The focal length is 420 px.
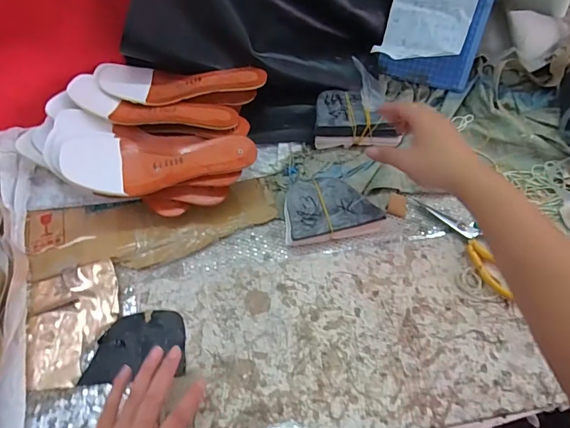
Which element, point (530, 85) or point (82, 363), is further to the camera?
point (530, 85)

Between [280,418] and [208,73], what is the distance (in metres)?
0.477

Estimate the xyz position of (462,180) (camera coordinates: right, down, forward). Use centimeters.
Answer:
(17.6, -3.3, 41.3)

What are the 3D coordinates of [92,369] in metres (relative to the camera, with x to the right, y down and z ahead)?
(-0.216, 0.174, 0.466)

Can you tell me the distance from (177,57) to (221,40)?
2.78 inches

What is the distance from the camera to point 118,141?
55.9cm

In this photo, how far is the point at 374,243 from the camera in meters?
0.552

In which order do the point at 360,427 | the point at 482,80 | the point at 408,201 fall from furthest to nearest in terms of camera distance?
the point at 482,80, the point at 408,201, the point at 360,427

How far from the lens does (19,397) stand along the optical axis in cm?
44.3

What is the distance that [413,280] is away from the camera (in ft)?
1.718

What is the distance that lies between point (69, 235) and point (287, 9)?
0.462 m

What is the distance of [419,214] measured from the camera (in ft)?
1.895

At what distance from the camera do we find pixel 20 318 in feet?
1.599

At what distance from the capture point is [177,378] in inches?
17.95

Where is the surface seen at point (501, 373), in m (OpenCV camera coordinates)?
(0.238, 0.175, 0.458)

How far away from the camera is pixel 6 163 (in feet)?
1.948

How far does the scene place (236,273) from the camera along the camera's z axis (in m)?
0.533

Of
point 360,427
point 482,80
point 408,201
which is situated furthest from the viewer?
point 482,80

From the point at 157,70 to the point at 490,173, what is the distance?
0.497 meters

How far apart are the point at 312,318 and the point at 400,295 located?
0.371 ft

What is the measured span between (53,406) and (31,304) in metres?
0.129

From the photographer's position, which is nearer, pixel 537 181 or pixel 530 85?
pixel 537 181
